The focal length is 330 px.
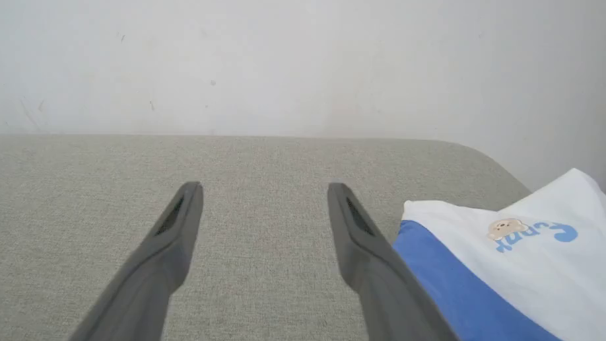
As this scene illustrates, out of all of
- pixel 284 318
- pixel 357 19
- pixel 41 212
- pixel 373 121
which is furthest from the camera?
pixel 373 121

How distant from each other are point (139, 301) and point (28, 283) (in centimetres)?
24.9

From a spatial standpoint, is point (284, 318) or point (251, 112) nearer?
point (284, 318)

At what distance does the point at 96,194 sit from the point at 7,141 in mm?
245

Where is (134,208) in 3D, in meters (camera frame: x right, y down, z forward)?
(-0.166, 0.038, 0.310)

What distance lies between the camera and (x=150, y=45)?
1.751 feet

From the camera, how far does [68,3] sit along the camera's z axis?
1.580 ft

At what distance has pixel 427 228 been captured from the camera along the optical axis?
0.27m

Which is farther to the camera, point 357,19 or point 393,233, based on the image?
point 357,19

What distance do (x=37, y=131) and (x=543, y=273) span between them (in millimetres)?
825

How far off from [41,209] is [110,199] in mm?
65

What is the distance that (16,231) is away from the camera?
10.56 inches

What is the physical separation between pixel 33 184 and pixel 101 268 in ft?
0.56

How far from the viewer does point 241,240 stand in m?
0.29

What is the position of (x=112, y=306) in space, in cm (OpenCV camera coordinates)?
(-3.8, 2.7, 6.3)

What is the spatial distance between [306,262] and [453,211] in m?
0.13

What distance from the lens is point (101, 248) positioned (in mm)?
264

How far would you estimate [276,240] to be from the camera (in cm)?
29.4

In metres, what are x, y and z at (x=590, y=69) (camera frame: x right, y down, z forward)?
(0.526, -0.186, 0.623)

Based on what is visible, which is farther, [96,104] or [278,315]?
[96,104]

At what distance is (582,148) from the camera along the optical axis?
72.8cm

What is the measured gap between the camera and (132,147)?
1.389 ft

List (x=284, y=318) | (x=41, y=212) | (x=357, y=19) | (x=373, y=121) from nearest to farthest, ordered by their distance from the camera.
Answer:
(x=284, y=318)
(x=41, y=212)
(x=357, y=19)
(x=373, y=121)
